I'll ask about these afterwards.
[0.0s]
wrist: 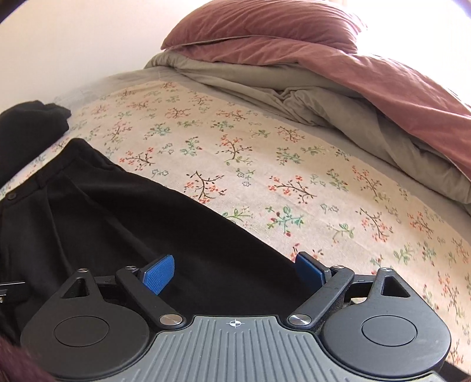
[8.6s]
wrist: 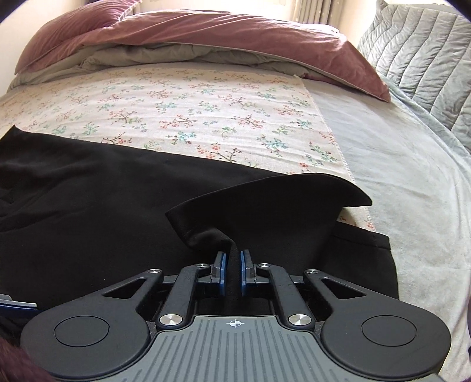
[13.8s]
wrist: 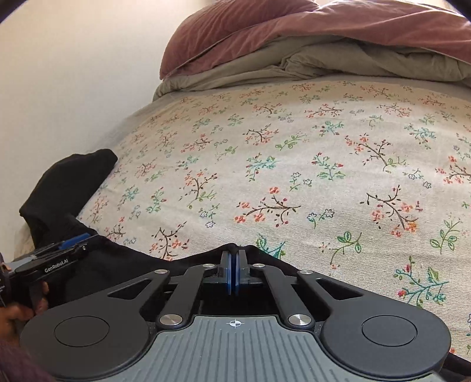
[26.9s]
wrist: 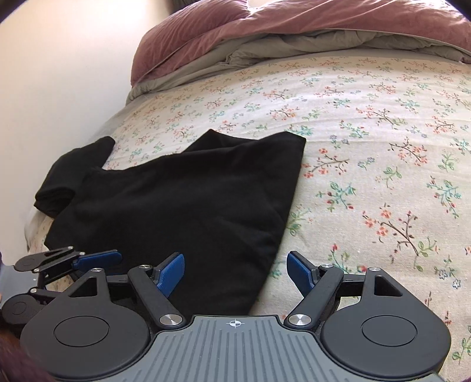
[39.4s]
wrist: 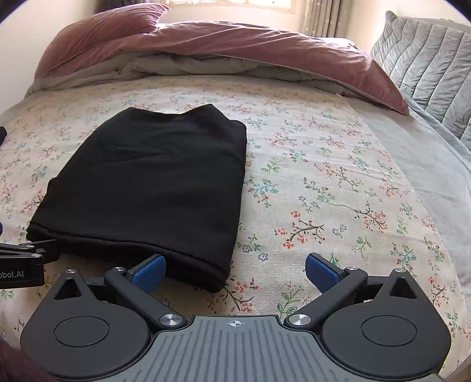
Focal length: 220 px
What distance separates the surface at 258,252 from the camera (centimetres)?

about 21.5 cm

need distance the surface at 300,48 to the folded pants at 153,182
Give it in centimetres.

about 71.0 cm

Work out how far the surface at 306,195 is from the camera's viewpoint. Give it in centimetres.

about 27.8 cm

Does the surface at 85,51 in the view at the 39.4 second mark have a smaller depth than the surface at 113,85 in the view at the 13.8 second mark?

yes

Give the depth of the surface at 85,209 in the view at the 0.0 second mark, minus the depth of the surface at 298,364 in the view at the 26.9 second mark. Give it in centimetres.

15.9 cm

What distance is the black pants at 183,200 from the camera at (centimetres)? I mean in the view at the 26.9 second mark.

about 28.5 cm

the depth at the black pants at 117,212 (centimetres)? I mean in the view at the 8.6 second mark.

about 18.8 cm

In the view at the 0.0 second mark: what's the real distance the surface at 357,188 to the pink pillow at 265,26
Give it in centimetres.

about 46.6 cm

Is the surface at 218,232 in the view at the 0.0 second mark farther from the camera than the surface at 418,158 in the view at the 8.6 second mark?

no

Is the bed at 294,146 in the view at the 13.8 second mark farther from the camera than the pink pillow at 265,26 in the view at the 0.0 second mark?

no

